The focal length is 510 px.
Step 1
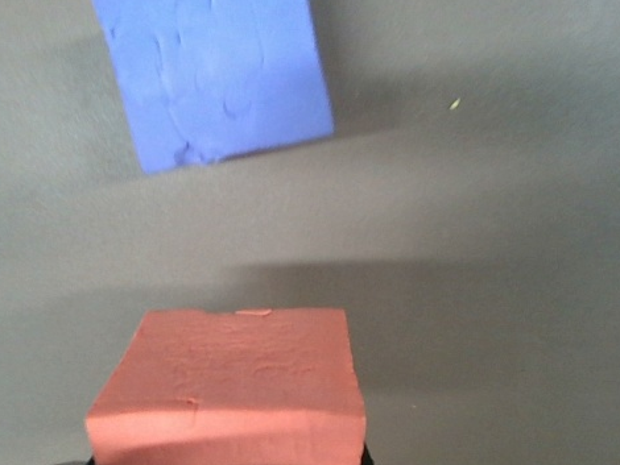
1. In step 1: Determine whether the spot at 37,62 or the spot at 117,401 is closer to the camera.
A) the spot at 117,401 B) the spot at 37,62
A) the spot at 117,401
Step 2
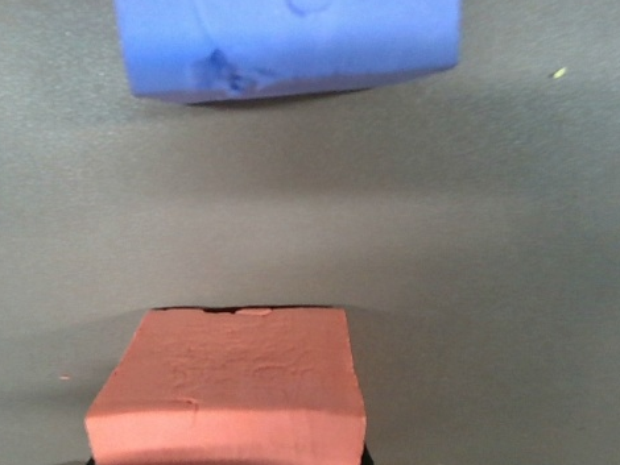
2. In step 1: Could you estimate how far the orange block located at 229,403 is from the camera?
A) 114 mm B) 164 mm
A) 114 mm
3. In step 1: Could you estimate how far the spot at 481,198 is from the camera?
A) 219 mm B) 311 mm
A) 219 mm
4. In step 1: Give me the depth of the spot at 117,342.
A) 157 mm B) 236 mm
B) 236 mm
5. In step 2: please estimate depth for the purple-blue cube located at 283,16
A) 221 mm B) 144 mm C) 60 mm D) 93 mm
D) 93 mm
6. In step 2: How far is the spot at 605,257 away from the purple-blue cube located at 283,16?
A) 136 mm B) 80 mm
A) 136 mm
